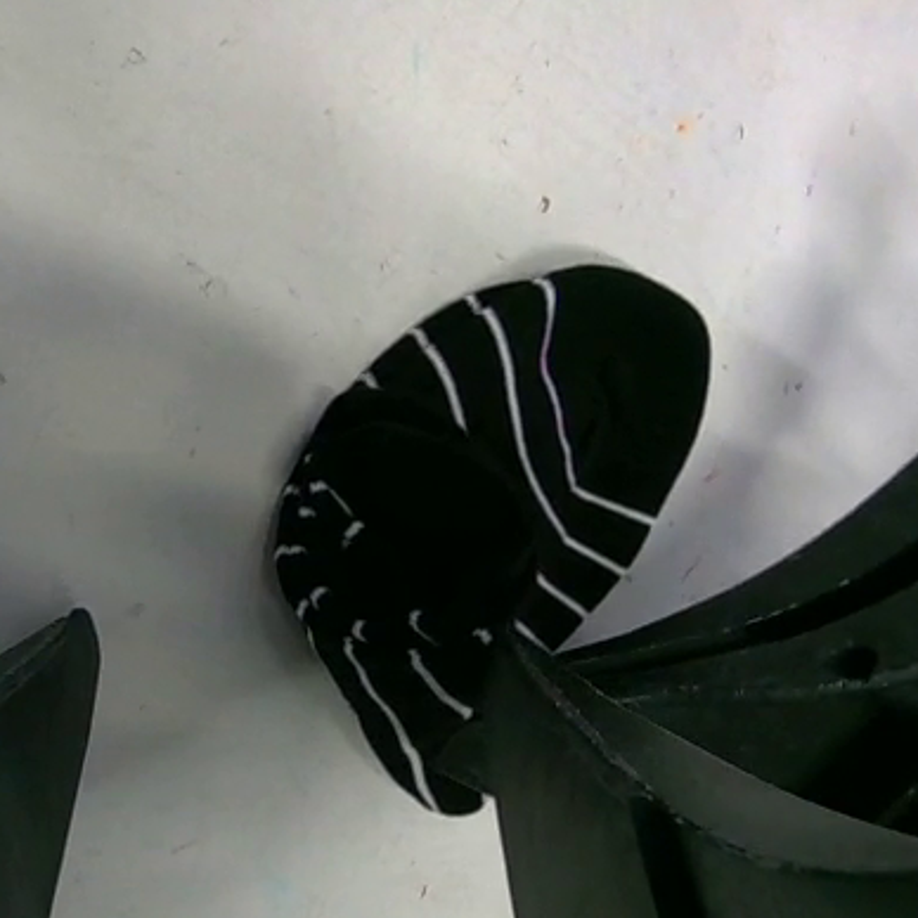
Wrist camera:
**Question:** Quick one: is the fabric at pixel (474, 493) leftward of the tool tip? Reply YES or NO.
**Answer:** NO

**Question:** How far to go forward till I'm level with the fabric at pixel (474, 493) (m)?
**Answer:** 0.04 m

